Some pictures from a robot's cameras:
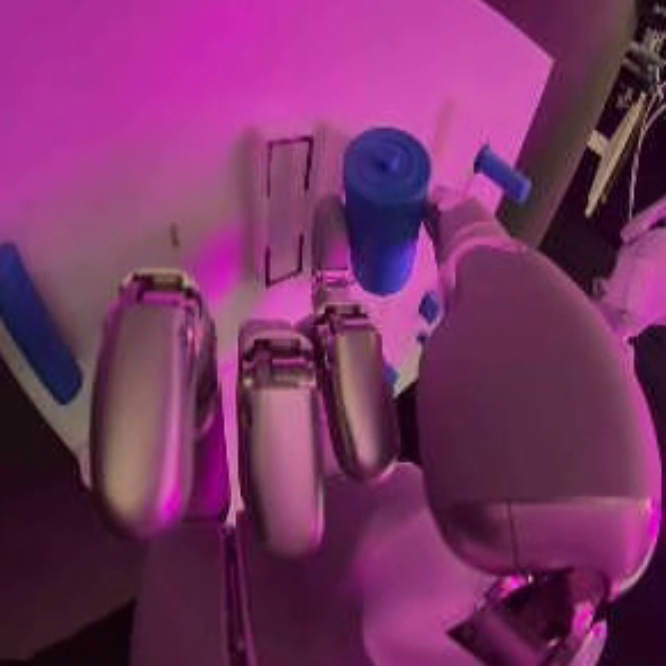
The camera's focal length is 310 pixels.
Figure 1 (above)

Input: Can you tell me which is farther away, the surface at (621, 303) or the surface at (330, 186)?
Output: The surface at (621, 303)
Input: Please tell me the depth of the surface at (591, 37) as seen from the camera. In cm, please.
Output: Around 21.5 cm
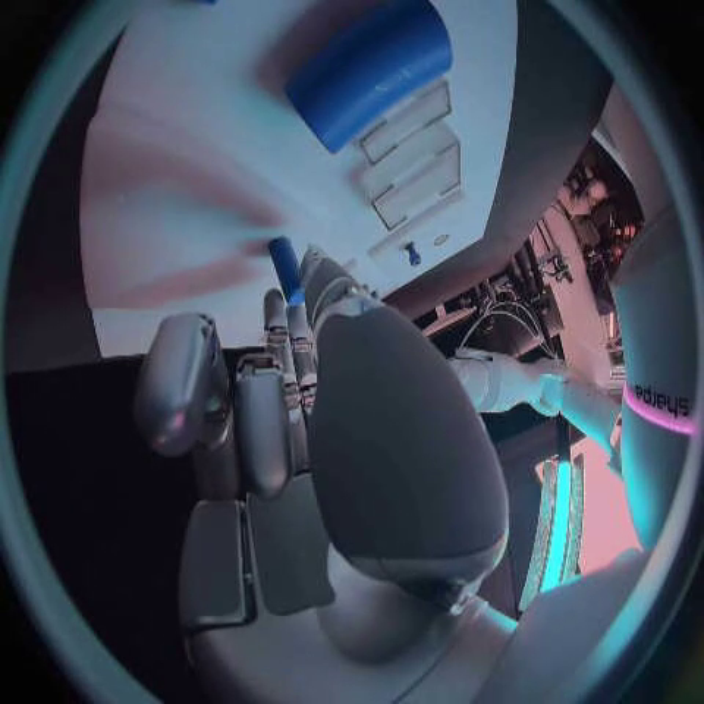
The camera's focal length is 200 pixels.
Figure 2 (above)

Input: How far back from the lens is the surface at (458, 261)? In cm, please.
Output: Around 34.7 cm
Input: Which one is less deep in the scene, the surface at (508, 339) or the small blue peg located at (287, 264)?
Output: The small blue peg located at (287, 264)
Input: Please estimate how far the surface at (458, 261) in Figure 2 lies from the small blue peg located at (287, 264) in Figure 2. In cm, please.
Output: Around 36.0 cm
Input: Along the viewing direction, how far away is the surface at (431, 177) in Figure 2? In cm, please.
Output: Around 11.3 cm
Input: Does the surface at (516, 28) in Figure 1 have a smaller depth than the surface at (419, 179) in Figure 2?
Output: No
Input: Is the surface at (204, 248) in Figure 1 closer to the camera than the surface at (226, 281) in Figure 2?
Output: Yes
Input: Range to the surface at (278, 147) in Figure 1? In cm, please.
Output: Around 10.4 cm
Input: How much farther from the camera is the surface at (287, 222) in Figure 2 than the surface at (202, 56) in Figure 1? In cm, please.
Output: 4.4 cm
